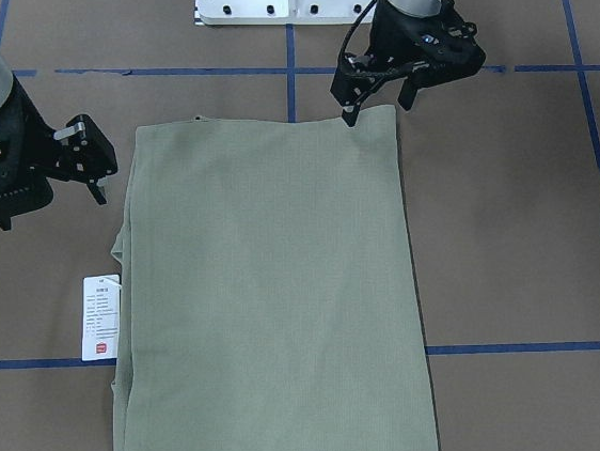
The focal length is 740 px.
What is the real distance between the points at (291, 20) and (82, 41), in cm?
28.8
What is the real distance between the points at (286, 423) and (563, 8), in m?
0.715
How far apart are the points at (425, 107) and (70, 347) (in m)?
0.532
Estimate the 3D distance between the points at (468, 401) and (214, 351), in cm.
28.9
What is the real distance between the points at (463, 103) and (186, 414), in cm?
53.6
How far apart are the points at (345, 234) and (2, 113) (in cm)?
42.9
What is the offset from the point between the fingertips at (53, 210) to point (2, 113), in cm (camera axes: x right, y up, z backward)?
2.7, 6.1, 16.5
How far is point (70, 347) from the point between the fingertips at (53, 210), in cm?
18.3
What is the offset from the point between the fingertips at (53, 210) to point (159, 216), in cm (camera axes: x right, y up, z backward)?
5.8, 0.4, -17.5
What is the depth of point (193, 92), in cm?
97.6
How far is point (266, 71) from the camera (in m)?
1.002
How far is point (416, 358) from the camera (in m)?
0.820
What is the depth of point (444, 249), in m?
0.896
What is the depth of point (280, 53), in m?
1.011
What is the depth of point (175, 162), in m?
0.917
